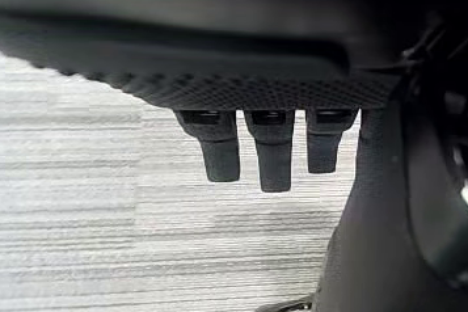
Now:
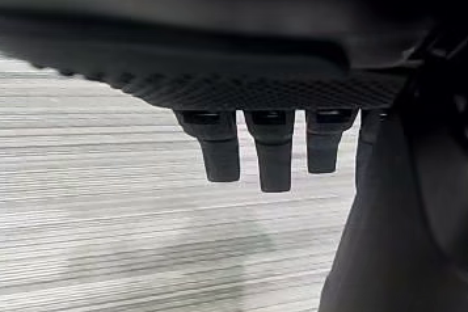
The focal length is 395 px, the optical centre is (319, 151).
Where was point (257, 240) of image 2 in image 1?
hidden
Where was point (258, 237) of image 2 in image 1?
hidden
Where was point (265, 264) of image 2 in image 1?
hidden
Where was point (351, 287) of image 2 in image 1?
on the gripper
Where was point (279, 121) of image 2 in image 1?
on the gripper
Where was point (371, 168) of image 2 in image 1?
on the gripper
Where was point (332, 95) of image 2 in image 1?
on the gripper
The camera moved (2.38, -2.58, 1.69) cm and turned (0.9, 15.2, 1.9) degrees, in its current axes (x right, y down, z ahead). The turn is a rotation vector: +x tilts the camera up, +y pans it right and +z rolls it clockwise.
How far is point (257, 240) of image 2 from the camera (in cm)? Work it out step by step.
In image 1: hidden, so can't triangulate
Depth ≈ 56.9 cm
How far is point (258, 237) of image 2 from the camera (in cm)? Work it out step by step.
In image 1: hidden, so can't triangulate
Depth ≈ 57.0 cm
